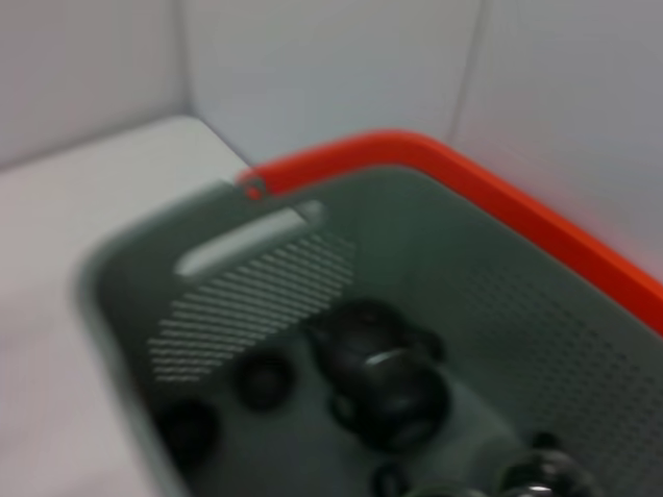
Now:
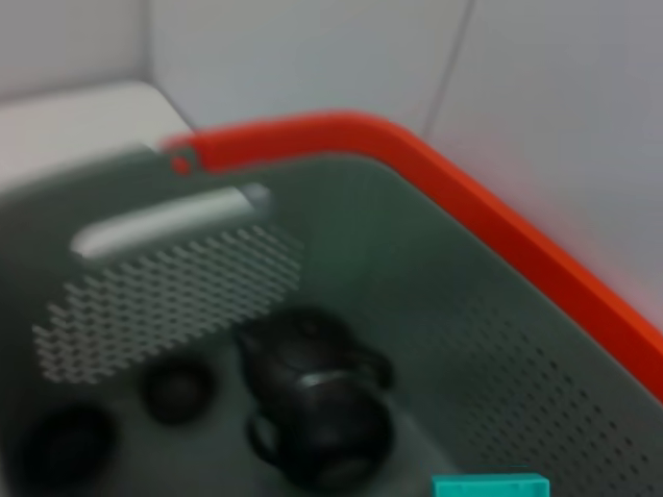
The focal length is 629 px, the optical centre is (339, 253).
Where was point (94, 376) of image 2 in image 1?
[195, 375]
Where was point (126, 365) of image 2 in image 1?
[220, 363]
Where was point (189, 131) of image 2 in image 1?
[234, 155]
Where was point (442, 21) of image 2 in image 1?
[455, 46]
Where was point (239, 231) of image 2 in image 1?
[300, 241]
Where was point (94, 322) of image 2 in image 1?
[194, 330]
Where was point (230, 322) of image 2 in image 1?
[299, 318]
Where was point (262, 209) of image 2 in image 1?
[317, 221]
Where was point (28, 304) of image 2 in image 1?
[146, 320]
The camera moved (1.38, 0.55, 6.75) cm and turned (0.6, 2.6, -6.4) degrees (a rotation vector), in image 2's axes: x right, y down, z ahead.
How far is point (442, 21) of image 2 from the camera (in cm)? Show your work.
In image 1: (455, 46)
Lens distortion: small
Corrected for the turn = (455, 46) rotated by (-0.6, -2.6, 6.4) degrees = (447, 67)
Shift in y = 67 - 21 = 46 px
Pixels from centre = 67 - 253 = -186 px
Depth = (focal length * move down - pixels from centre * move ahead) / shift = (629 * 0.55 - (-186) * 6.75) / 46 = (345.95 - (-1255.5)) / 46 = 1601.45 / 46 = 34.8 cm
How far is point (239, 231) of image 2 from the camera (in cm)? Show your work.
In image 1: (300, 241)
Lens distortion: small
Corrected for the turn = (300, 241) rotated by (-0.6, -2.6, 6.4) degrees = (273, 242)
Shift in x = 273 - 239 = 34 px
Pixels from centre = 273 - 339 = -66 px
Depth = (focal length * move right - pixels from centre * move ahead) / shift = (629 * 1.38 - (-66) * 6.75) / 34 = (868.02 - (-445.5)) / 34 = 1313.52 / 34 = 38.6 cm
